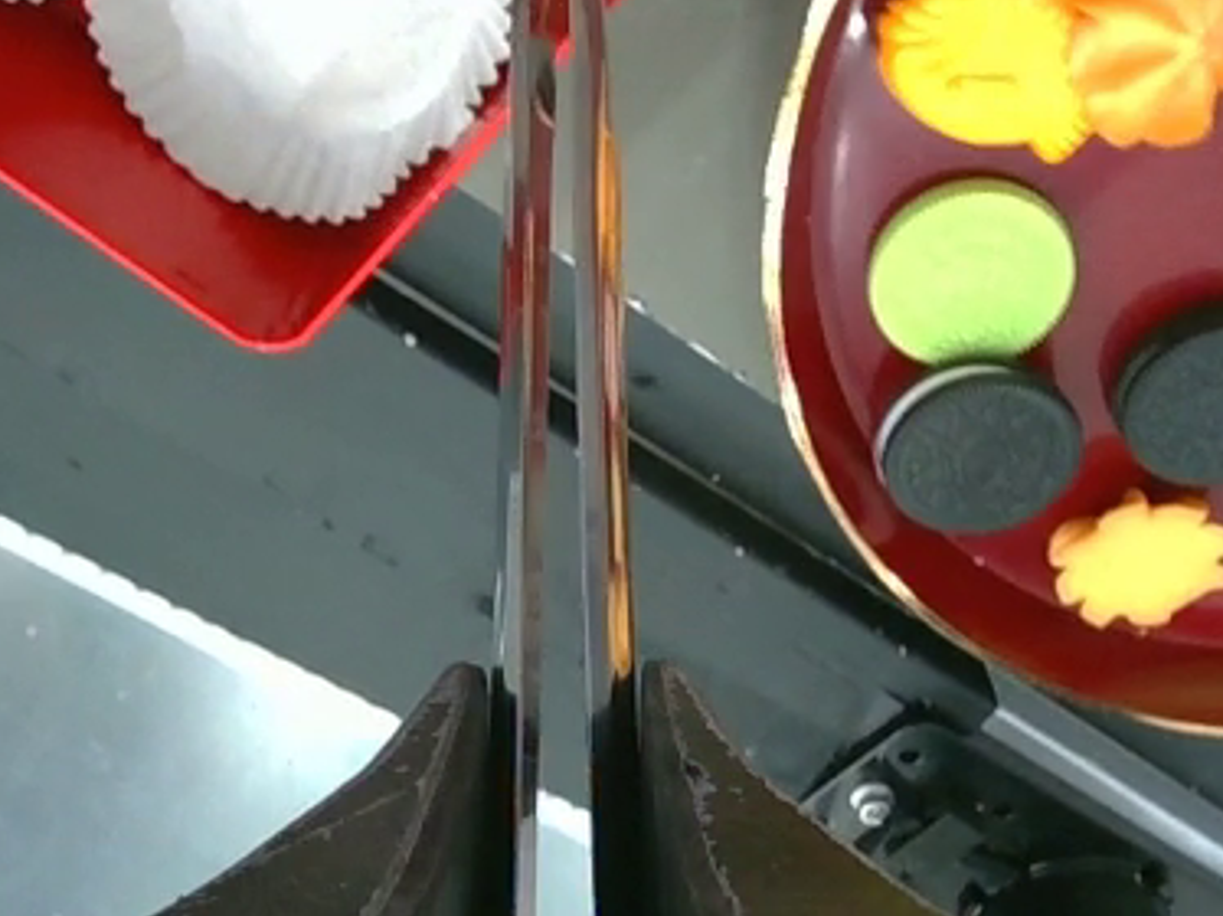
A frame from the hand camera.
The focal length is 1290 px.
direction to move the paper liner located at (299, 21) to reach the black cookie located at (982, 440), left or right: right
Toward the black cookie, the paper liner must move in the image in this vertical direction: down.
